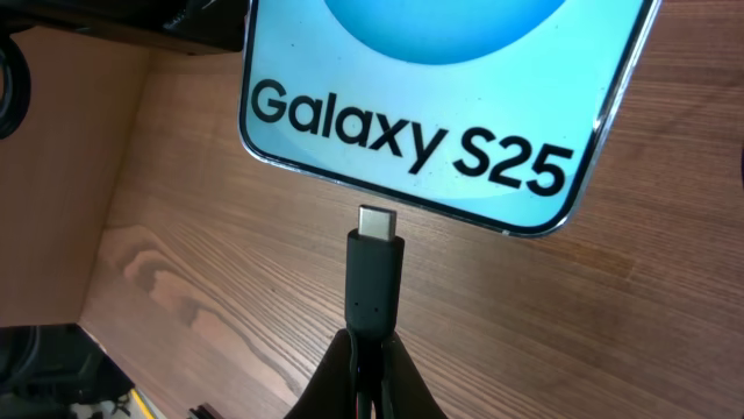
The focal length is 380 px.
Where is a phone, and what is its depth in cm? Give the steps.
Position in the image: (437, 104)
Opposite edges: (240, 118), (613, 118)
Span in pixels = 613 - 240 = 373 px
Real span: about 7.0 cm
Depth = focal length * real span / span in pixels = 380 * 7.0 / 373 = 7.1 cm
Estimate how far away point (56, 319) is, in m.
0.696
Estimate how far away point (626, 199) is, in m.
0.301
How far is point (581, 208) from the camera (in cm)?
31.6
